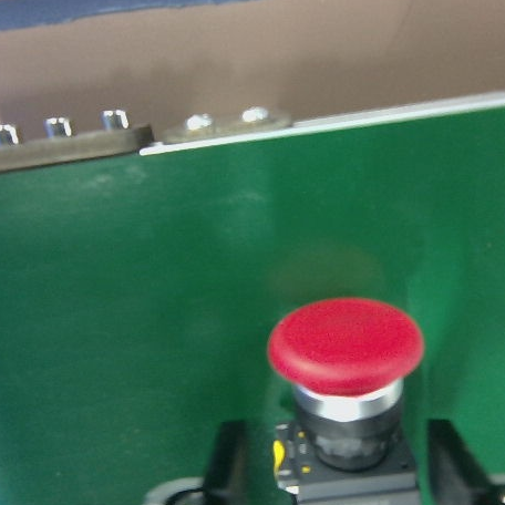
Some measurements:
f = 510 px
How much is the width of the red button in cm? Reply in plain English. Looks like 3.9 centimeters.
